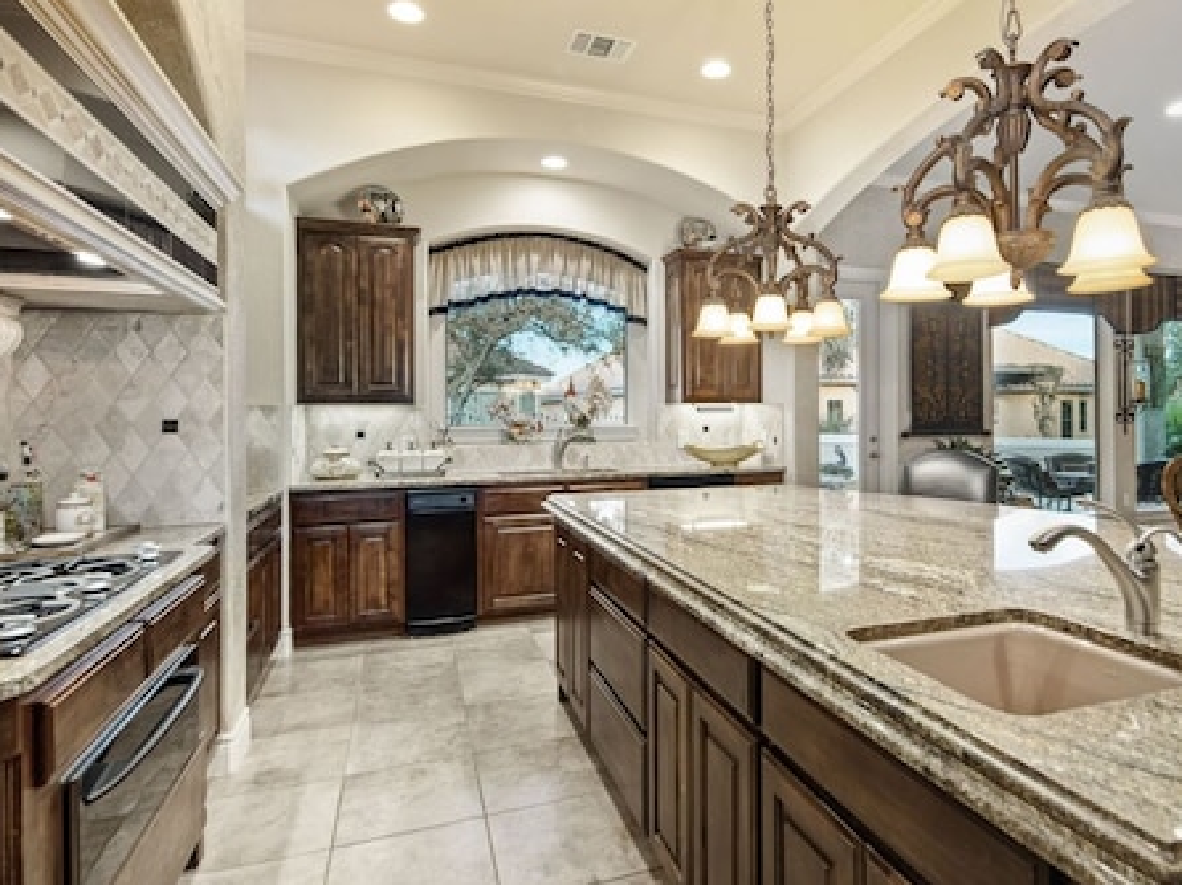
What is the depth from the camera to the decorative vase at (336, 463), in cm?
443.8
